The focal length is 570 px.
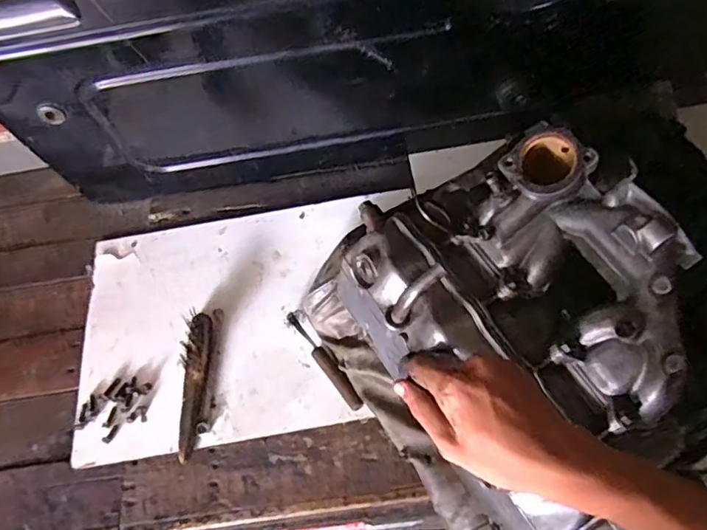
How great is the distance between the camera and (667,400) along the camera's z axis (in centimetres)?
42.9

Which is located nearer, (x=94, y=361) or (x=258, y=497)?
(x=258, y=497)

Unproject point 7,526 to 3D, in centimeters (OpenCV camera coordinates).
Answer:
(-45.2, 34.4, 78.2)

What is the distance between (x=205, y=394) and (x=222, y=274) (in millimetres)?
193

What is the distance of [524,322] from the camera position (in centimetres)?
51.1

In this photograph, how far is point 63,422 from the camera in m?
0.840

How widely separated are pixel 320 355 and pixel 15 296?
521 millimetres

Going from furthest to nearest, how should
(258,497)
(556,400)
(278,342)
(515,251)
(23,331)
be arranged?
1. (23,331)
2. (278,342)
3. (258,497)
4. (515,251)
5. (556,400)

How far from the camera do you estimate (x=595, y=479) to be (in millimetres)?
350

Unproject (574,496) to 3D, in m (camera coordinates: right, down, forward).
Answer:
(0.141, 0.147, 0.350)

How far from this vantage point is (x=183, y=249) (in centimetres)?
94.1

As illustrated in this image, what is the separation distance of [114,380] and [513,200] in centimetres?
63.3

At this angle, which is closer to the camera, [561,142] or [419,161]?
[561,142]

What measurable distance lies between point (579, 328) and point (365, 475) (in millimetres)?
389

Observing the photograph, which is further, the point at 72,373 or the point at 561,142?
the point at 72,373

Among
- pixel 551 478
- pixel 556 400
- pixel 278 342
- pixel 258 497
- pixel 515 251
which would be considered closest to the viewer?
pixel 551 478

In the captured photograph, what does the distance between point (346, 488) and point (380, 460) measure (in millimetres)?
55

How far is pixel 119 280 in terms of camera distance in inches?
36.31

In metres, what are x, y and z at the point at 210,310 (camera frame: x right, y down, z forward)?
(-0.212, 0.068, 0.869)

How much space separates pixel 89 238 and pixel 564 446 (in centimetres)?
84.2

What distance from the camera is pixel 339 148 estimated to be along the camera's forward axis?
94.5 cm

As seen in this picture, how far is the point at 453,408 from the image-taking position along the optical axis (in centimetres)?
36.6

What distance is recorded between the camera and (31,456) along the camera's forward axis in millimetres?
825
